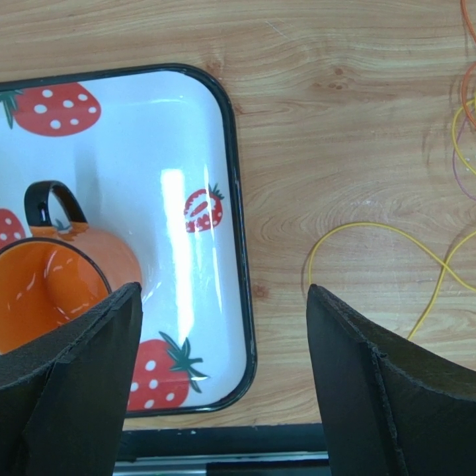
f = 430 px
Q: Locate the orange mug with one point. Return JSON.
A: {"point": [36, 293]}
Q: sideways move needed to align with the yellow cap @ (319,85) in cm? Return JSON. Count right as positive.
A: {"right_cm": null}
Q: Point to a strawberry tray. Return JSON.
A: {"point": [125, 129]}
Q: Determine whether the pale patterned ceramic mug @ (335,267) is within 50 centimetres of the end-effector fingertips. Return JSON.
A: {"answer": null}
